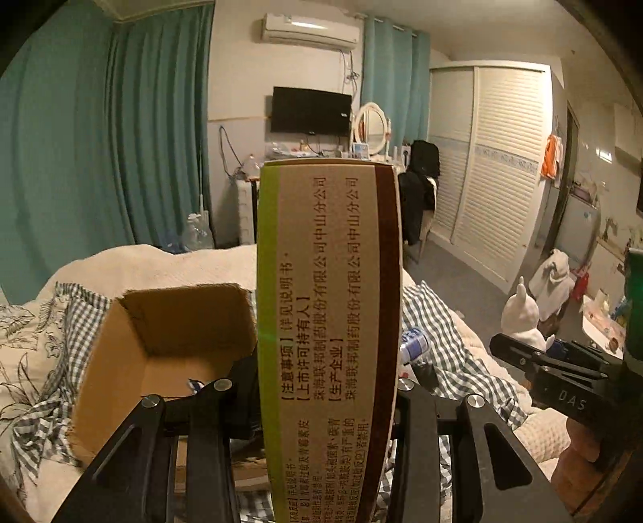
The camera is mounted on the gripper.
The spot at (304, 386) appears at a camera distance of 61mm.
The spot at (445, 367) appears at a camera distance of 408mm.
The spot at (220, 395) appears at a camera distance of 72mm.
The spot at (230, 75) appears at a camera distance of 1491mm.
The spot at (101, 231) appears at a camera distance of 1429mm.
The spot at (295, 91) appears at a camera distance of 1674mm.
